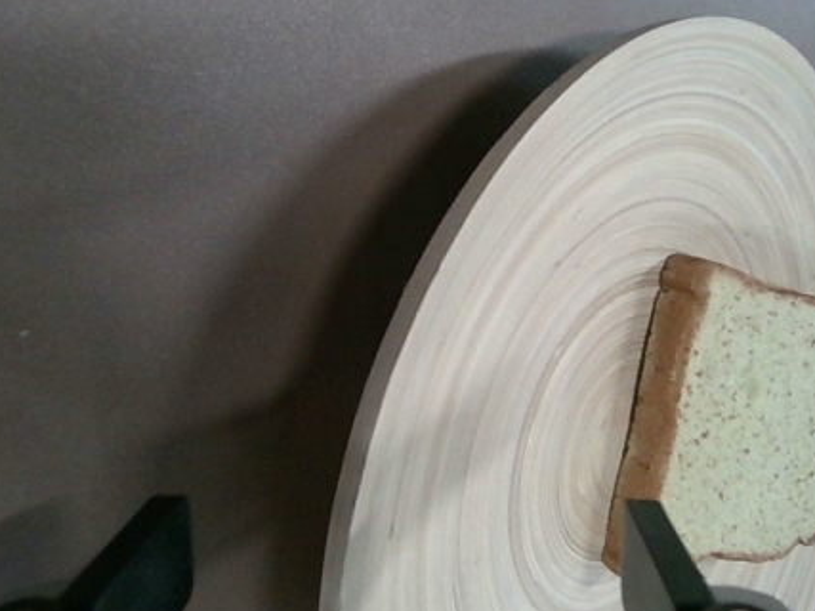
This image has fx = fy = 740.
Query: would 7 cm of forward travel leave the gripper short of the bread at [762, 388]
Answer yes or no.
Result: Yes.
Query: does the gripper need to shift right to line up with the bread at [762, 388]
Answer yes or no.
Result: Yes.
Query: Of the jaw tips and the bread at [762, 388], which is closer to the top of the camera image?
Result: The bread at [762, 388].
